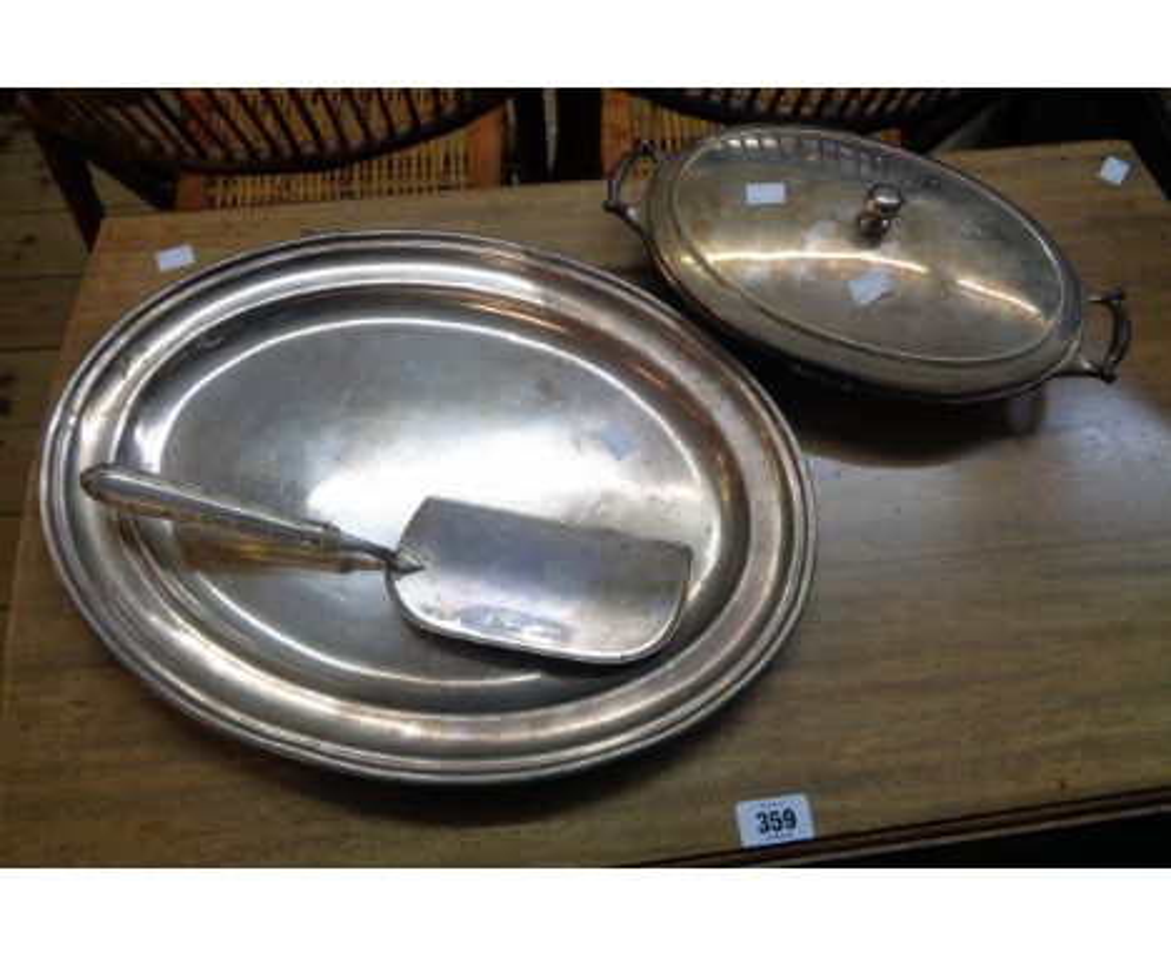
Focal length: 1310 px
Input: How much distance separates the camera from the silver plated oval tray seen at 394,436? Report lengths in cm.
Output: 76.0 cm
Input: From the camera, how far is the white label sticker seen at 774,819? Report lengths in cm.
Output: 67.6 cm
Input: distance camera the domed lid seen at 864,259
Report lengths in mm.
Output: 771 mm
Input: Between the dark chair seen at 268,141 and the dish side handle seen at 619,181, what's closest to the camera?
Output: the dish side handle
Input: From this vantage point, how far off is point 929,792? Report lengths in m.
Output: 0.686 m
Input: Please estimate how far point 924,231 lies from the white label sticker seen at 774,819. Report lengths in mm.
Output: 357 mm
